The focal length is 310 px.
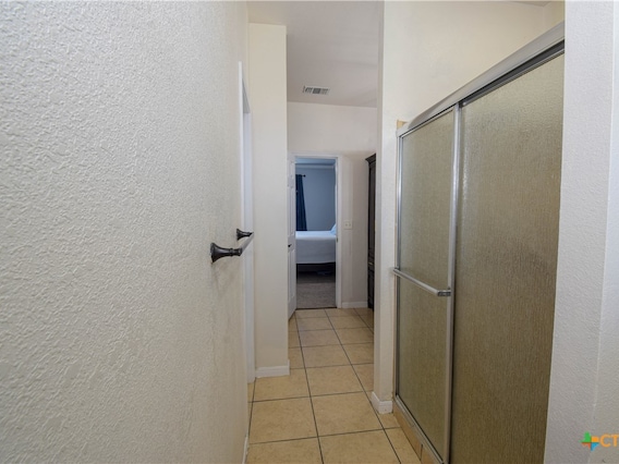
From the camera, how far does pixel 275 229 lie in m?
2.54

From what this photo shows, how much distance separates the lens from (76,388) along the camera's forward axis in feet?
1.02

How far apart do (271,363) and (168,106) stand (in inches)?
92.8

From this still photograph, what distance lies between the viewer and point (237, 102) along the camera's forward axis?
54.4 inches

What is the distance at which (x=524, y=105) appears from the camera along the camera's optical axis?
100 cm

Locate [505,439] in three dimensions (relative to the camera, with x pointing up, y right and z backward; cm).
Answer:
(-74, 70, -107)

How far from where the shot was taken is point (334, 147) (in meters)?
3.96

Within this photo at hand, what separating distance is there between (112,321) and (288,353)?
2.61 metres

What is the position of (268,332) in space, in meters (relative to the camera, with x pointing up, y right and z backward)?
(-0.82, -0.32, -2.55)

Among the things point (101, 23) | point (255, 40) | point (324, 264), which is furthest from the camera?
point (324, 264)

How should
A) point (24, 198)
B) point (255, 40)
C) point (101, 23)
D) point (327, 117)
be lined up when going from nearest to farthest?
point (24, 198), point (101, 23), point (255, 40), point (327, 117)

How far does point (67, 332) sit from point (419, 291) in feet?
5.39

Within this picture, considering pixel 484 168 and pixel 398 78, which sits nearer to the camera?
pixel 484 168

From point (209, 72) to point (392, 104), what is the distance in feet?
4.49

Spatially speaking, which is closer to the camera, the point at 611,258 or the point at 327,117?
the point at 611,258

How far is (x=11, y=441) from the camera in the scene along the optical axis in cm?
23

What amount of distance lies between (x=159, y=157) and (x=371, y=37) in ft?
8.33

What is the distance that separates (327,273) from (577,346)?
5223mm

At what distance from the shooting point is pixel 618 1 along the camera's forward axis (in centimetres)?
61

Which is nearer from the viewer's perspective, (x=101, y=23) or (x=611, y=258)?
(x=101, y=23)

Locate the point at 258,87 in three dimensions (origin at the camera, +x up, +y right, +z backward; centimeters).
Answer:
(111, -38, -242)

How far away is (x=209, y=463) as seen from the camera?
2.74 ft

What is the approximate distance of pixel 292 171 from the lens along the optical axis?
3.63m
